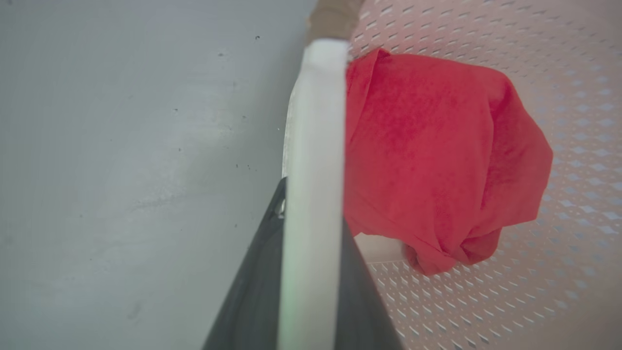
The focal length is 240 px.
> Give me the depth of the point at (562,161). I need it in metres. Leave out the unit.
0.234
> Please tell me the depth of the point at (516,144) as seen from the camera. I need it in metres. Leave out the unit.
0.198
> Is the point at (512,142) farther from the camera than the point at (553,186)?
No
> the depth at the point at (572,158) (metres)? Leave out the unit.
0.229
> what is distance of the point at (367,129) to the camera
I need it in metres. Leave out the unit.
0.182
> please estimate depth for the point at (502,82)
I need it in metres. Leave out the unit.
0.199
